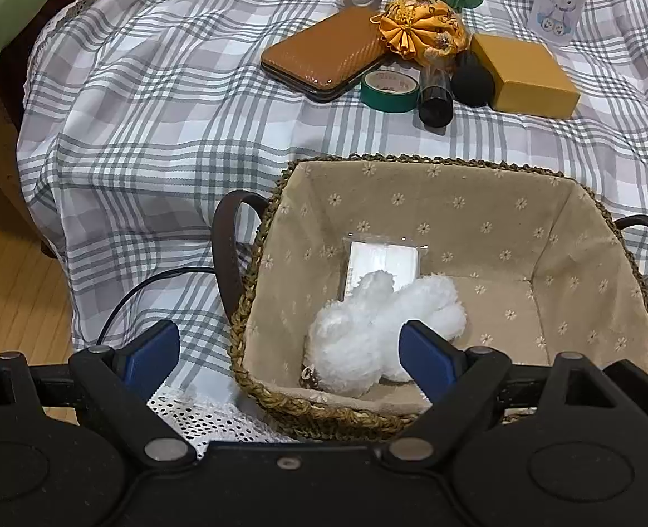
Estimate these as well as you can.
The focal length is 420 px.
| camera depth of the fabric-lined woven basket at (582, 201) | 0.260 metres |
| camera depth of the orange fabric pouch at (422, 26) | 0.317 metres |
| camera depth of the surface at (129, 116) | 0.315 metres |
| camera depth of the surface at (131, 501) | 0.048 metres |
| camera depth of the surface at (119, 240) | 0.331 metres |
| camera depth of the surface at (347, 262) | 0.316 metres |
